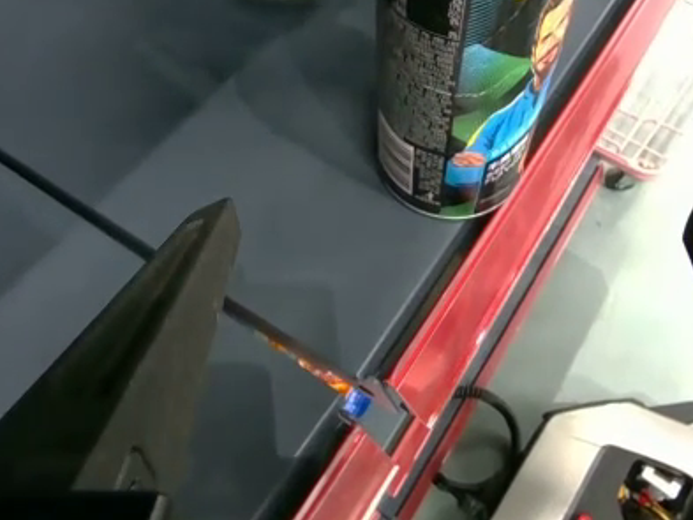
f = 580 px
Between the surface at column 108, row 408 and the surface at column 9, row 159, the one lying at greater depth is the surface at column 9, row 159.
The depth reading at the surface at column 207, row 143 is 11.1 in.
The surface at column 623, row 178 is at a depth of 50.7 in.
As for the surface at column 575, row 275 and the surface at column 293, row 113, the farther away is the surface at column 575, row 275.
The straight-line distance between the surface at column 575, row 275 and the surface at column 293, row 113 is 41.9 in.
